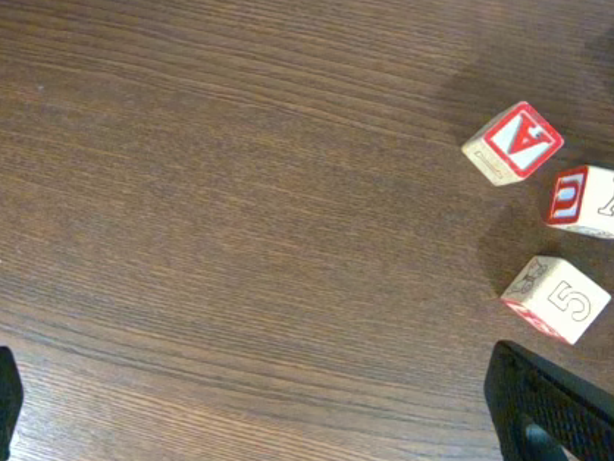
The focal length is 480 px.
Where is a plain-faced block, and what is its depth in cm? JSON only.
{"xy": [600, 203], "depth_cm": 23.2}
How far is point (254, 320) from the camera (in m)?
0.271
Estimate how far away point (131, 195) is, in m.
0.281
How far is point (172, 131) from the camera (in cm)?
28.3
